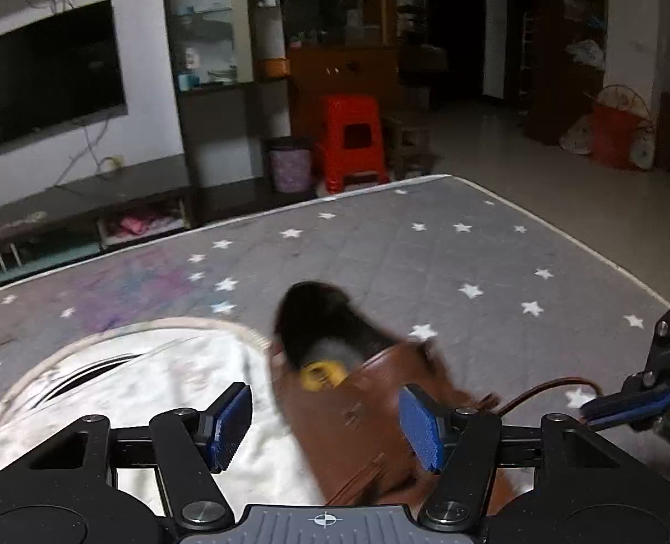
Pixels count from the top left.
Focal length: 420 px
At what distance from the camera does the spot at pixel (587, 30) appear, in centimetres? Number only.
274.9
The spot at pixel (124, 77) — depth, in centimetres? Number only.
178.4
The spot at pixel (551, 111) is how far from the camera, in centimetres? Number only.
314.4
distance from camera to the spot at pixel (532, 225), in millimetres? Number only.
535
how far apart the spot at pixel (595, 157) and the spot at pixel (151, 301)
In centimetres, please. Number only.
363.3
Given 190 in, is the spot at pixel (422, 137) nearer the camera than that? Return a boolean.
True
